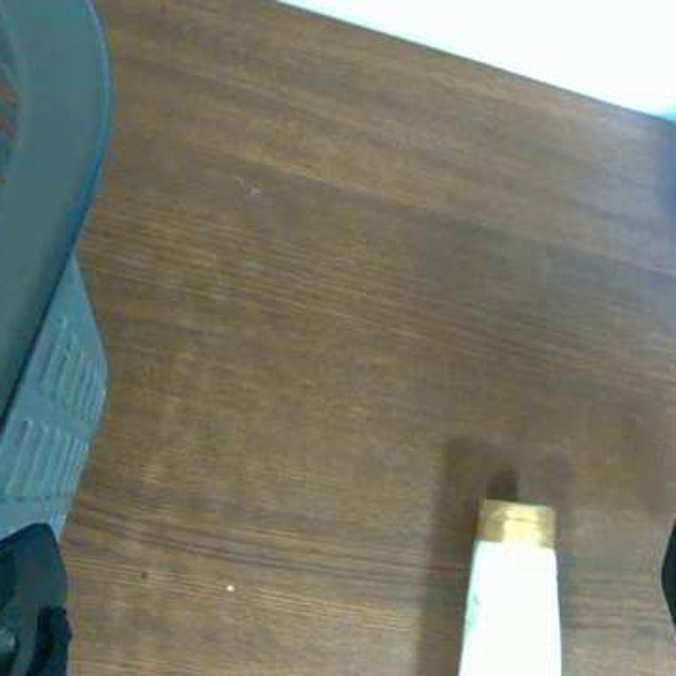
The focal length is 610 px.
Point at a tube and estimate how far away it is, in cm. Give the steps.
Position in the image: (509, 635)
Edges: (470, 587), (556, 587)
Apparent size = 556 - 470 = 86 px
Real size ~ 5.2 cm
Depth = focal length * real size / apparent size = 610 * 5.2 / 86 = 36.9 cm
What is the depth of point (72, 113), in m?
0.13
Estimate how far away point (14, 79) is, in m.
0.14
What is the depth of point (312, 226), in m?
0.44
